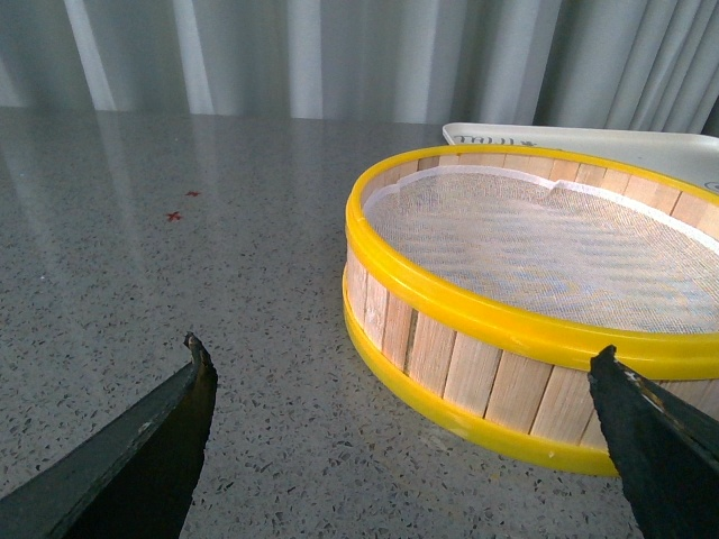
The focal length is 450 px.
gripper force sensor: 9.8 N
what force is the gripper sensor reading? 9.8 N
What's the camera depth reading for pixel (525, 248)? Round it. 11 inches
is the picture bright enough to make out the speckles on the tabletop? yes, bright enough
The steamer located at (539, 326) and pixel (288, 307): how much farther off is the second one? Round it. 4 inches
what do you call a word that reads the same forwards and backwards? a palindrome
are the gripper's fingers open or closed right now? they're open
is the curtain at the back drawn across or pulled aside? it's drawn across the whole background.
